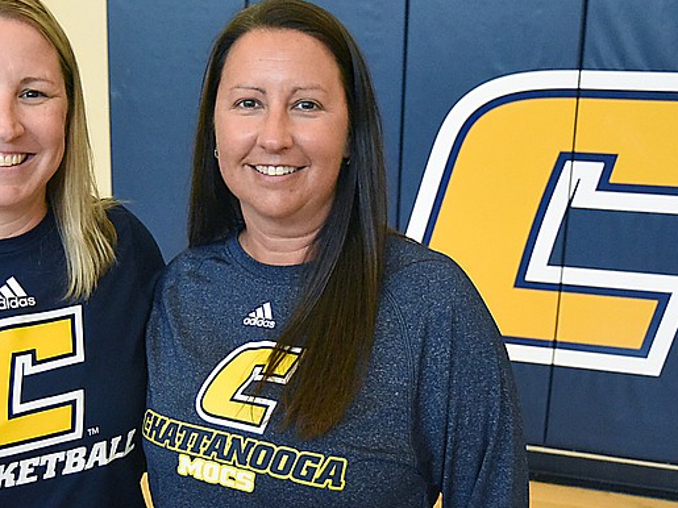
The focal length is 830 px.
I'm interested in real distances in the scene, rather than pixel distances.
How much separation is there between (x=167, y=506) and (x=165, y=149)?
2.85 m

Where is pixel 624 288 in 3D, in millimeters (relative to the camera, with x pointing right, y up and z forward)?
(1162, -144, 3486)

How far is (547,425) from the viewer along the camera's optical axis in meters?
3.65

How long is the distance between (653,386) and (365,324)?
268 cm

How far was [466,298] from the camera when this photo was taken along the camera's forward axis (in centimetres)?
121

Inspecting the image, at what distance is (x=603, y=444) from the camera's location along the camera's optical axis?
3.62 m

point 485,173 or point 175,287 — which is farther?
point 485,173

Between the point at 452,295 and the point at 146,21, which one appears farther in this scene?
the point at 146,21

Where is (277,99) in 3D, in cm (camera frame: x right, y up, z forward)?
(-9, 23, 123)

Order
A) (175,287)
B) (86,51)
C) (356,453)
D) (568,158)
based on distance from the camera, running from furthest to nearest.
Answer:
(86,51) → (568,158) → (175,287) → (356,453)

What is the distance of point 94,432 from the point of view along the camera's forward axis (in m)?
1.29

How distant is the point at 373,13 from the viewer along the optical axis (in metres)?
3.52

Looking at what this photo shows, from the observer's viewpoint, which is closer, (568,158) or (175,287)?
(175,287)

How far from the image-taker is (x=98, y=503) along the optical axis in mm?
1291

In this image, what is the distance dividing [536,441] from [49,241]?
110 inches

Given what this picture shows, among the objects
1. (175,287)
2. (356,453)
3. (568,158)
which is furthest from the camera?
(568,158)

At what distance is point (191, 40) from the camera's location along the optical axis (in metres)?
3.76

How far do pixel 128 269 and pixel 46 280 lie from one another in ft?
0.52

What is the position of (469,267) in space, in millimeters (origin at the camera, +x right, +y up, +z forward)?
(559, -60, 3628)

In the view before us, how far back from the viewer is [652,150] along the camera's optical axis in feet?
11.1

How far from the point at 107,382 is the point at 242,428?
10.7 inches

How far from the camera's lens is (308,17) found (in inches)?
48.8

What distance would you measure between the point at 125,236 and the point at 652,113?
8.30 feet
